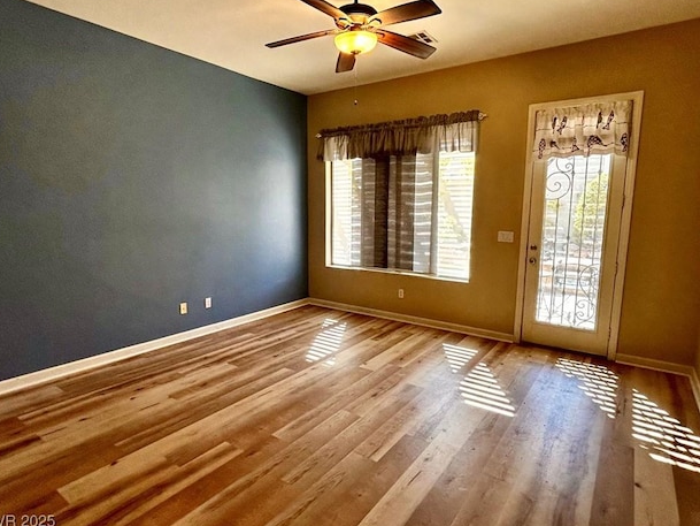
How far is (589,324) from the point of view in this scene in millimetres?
3837

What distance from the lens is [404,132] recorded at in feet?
15.3

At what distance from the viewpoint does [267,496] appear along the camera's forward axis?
1957 mm

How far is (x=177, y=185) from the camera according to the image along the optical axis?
13.3 ft

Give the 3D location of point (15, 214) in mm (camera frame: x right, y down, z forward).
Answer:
(-2513, -363, 2987)

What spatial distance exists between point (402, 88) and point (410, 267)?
213cm

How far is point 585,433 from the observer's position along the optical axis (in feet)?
8.32

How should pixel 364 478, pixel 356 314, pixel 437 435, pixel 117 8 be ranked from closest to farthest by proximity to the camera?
pixel 364 478 < pixel 437 435 < pixel 117 8 < pixel 356 314

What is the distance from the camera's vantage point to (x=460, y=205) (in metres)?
4.47

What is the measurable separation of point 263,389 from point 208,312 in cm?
172

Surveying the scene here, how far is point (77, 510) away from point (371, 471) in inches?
55.8

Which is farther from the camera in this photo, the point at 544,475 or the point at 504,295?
the point at 504,295

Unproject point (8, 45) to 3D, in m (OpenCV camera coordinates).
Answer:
(-2.48, -1.58, 2.88)

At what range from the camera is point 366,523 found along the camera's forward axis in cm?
180

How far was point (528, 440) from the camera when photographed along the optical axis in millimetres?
2460

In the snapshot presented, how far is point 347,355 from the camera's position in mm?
3822

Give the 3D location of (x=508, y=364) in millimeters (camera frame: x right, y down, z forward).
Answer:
(1458, 929, 3650)

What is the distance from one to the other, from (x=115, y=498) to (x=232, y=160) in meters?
3.53

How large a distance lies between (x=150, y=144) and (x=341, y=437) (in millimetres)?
3172

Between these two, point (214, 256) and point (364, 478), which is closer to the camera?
point (364, 478)

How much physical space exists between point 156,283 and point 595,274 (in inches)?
167

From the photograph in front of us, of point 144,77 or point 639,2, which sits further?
point 144,77

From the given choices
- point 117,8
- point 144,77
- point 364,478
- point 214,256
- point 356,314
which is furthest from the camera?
point 356,314
